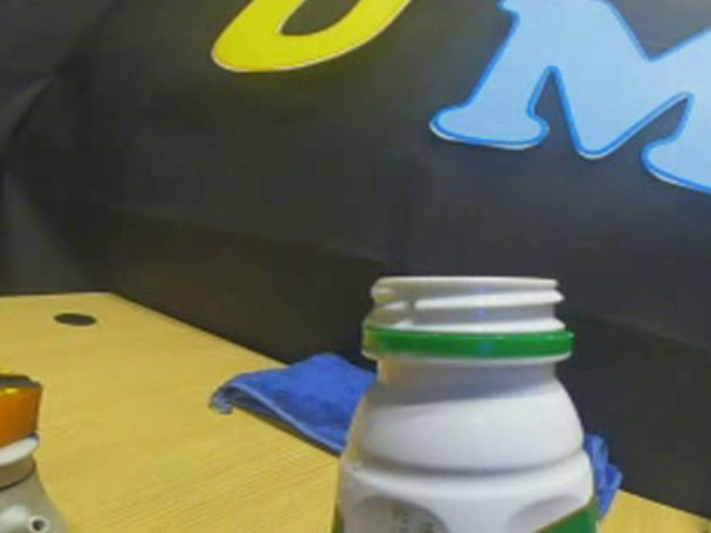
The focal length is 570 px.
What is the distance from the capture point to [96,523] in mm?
225

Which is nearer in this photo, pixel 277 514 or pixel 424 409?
pixel 424 409

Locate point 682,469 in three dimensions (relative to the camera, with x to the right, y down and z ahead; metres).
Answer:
(0.289, 0.187, 0.411)

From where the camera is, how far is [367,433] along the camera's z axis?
9.7 cm

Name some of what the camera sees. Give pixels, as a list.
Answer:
- white water bottle (455, 523)

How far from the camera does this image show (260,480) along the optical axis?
0.31m

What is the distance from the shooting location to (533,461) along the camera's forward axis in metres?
0.09

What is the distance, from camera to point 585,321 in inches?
18.66

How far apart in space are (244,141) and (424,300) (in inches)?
25.03

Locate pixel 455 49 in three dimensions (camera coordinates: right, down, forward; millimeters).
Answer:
(93, -273, 573)

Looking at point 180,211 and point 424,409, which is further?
point 180,211

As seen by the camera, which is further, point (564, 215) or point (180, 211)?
point (180, 211)

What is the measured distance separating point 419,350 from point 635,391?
434mm

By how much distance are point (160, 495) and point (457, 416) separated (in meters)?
0.24

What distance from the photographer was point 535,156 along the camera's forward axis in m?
0.52

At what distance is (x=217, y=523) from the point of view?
0.822 ft

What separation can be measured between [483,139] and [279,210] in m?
0.24

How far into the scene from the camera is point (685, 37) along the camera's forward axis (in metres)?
0.45
